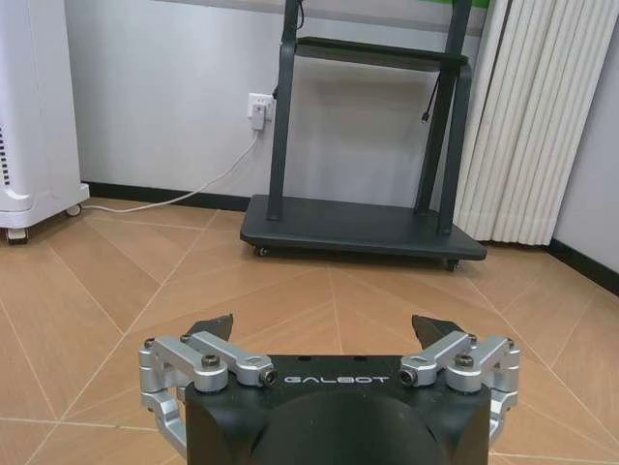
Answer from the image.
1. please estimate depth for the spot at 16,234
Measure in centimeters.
approximately 95.5 cm
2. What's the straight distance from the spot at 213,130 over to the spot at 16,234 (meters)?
approximately 0.688 m
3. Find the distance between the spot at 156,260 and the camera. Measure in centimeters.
approximately 98.6 cm
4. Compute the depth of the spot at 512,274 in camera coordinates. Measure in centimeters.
approximately 114.4 cm
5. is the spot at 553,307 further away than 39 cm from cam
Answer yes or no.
yes
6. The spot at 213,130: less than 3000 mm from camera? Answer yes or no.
yes
